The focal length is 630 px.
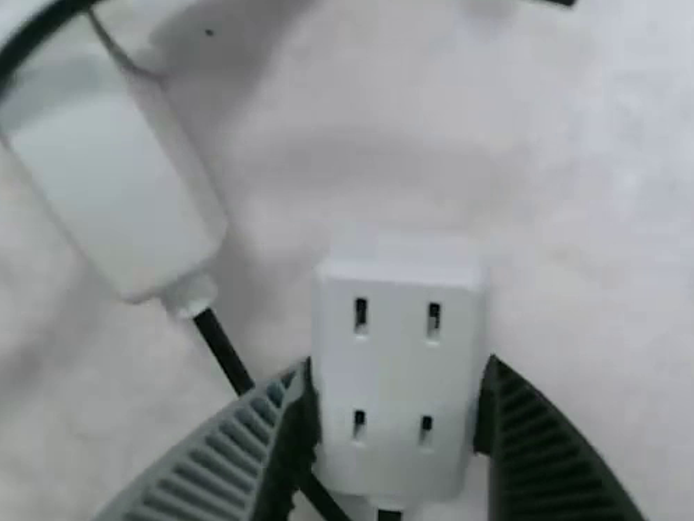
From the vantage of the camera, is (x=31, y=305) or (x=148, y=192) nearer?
(x=148, y=192)

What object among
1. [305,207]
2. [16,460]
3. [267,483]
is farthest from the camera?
[16,460]

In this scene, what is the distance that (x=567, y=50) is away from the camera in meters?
0.104

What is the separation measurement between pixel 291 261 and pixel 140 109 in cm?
3.8

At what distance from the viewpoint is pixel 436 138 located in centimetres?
11.0

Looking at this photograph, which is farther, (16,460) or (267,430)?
(16,460)

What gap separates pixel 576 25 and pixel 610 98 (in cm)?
1.3

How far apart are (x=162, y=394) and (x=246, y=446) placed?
37 millimetres

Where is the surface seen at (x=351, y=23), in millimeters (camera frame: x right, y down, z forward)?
(1, -39, 104)

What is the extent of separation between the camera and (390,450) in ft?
0.374

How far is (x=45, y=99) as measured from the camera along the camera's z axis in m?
0.099

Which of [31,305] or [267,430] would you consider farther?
[31,305]

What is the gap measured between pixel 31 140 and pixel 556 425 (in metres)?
0.096

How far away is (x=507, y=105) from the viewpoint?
0.108m

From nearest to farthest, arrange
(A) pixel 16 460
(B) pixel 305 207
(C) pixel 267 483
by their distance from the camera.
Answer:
1. (C) pixel 267 483
2. (B) pixel 305 207
3. (A) pixel 16 460

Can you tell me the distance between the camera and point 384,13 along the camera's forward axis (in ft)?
0.340

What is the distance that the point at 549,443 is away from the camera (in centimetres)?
10.2

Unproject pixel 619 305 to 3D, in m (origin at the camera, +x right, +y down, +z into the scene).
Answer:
(0.051, 0.008, 0.120)

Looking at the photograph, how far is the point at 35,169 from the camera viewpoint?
10.4cm

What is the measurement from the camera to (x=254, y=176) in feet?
0.376

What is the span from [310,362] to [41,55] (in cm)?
7.0

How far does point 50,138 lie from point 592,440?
11.7cm

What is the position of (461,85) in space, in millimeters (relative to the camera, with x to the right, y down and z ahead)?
(19, -29, 107)
